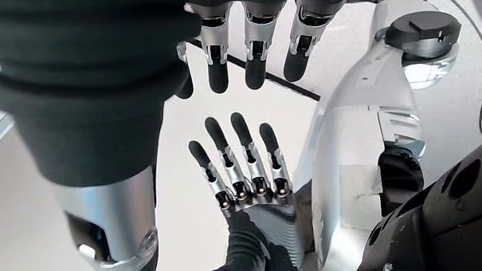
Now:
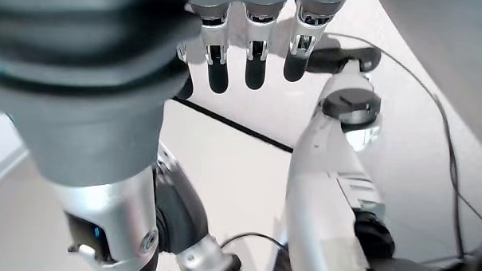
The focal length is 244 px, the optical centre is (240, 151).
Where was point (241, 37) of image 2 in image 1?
out of view
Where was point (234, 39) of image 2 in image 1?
out of view
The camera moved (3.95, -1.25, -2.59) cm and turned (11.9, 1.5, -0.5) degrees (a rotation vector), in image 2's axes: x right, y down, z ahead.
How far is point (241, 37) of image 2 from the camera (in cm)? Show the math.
Same point in image 1: out of view, so can't triangulate
Depth ≈ 79.5 cm
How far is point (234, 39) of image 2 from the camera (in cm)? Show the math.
Same point in image 1: out of view, so can't triangulate
Depth ≈ 80.4 cm
